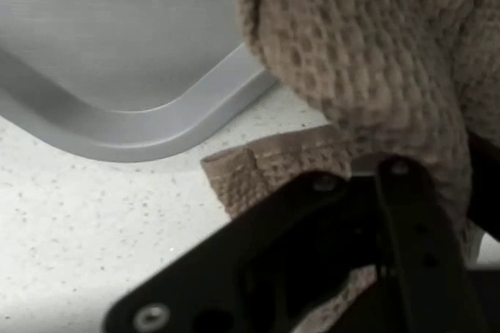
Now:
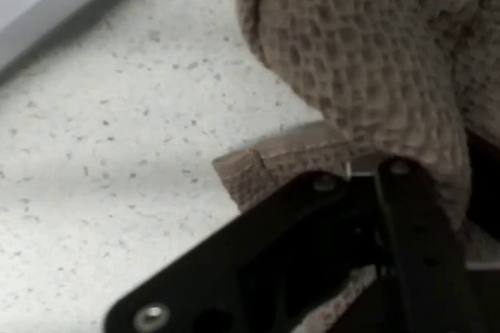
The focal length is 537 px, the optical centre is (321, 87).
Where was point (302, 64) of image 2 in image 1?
moved
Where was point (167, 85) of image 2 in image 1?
hidden
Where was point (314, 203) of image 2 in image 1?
on the gripper
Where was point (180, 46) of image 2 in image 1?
hidden
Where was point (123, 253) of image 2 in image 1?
hidden
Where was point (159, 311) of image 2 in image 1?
on the gripper
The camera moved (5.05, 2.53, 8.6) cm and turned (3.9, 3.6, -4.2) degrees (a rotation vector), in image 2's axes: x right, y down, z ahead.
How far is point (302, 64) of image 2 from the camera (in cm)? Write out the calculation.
Same point in image 1: it moved, so can't triangulate
Estimated depth ~ 13.0 cm
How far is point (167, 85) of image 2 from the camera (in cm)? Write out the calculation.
Same point in image 1: hidden, so can't triangulate
Estimated depth ~ 19.7 cm
